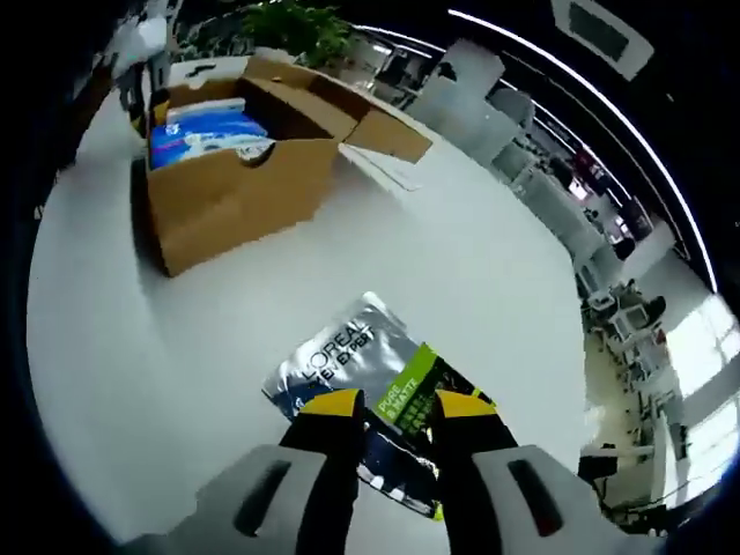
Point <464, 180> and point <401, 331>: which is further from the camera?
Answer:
point <464, 180>
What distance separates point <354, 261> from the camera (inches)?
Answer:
9.0
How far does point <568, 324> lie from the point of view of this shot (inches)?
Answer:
14.2
